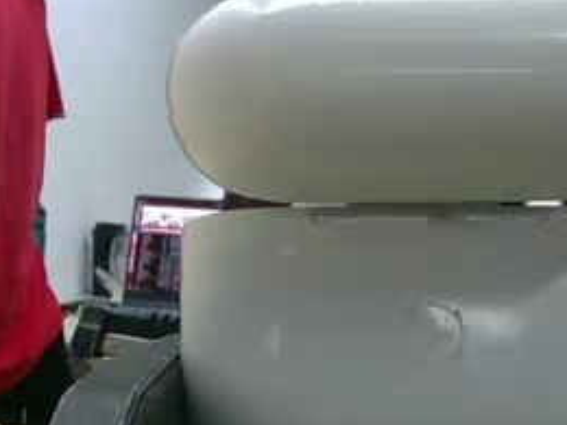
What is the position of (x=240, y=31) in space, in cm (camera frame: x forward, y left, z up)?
(8.0, 0.4, 1.6)

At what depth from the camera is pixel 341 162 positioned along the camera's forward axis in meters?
0.081

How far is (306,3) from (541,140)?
2.5 centimetres

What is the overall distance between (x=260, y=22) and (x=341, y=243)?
0.023m

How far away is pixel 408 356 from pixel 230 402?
0.063ft

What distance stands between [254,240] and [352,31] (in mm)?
24

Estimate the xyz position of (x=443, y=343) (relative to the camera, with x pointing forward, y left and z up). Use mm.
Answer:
(84, -16, -13)

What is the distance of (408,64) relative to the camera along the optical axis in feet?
0.254

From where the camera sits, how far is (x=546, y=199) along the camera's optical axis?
8.4 centimetres

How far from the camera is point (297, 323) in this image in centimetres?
8.7

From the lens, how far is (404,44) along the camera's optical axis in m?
0.078

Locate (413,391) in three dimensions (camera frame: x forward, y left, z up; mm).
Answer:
(83, -13, -18)

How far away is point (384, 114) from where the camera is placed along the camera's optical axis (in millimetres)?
78

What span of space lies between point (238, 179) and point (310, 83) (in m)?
0.013

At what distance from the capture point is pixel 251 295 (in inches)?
3.52

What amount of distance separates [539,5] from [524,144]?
0.013 meters

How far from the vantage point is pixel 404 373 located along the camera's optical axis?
8.4cm

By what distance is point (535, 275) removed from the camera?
85 millimetres
